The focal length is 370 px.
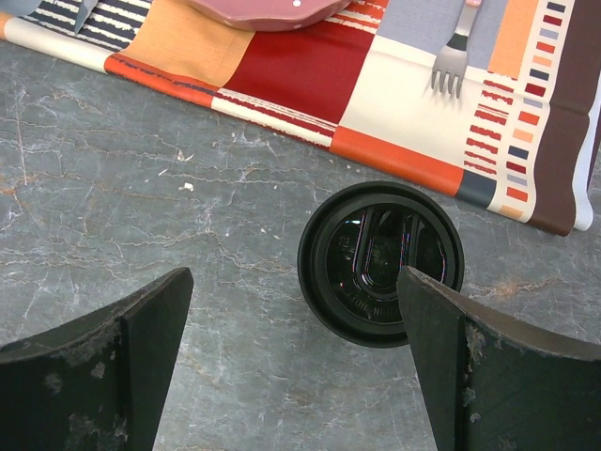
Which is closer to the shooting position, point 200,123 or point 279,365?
point 279,365

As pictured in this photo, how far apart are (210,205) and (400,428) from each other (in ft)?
0.632

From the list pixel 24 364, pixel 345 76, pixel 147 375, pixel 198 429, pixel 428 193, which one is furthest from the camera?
pixel 345 76

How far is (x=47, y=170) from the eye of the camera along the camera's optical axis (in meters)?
0.273

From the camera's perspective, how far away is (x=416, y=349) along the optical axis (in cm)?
12.9

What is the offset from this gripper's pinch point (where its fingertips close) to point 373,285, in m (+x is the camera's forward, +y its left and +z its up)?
(0.037, -0.040, -0.009)

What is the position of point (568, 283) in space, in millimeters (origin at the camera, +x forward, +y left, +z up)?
(245, -182, -38)

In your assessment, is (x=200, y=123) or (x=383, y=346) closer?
(x=383, y=346)

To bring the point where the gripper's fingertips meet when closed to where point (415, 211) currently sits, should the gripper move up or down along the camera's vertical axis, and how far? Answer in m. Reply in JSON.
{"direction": "up", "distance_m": 0.028}

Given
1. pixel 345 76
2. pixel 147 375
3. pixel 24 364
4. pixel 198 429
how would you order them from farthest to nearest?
pixel 345 76, pixel 198 429, pixel 147 375, pixel 24 364

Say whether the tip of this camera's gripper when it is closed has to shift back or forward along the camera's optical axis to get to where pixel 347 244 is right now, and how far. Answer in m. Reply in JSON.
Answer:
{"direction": "forward", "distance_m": 0.038}

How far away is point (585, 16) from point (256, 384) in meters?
0.381

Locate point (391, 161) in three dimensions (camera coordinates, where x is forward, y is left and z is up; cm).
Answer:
(25.6, -6.4, 4.5)

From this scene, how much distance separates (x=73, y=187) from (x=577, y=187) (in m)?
0.366

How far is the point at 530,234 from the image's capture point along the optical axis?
25.4 cm

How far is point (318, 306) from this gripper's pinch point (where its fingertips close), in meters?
0.053

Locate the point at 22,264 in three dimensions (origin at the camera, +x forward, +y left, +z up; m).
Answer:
(0.256, 0.195, -0.027)

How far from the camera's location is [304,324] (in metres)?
0.242

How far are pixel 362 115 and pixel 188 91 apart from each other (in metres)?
0.130

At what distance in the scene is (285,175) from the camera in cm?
26.8

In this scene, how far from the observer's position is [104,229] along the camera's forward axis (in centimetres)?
26.1

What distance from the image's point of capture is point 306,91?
0.919 feet

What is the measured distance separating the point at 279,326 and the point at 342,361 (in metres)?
0.046

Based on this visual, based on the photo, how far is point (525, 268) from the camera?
0.814 feet

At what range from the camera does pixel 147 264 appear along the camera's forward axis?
25.4 centimetres

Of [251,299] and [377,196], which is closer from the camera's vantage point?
[377,196]

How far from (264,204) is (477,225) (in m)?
0.151
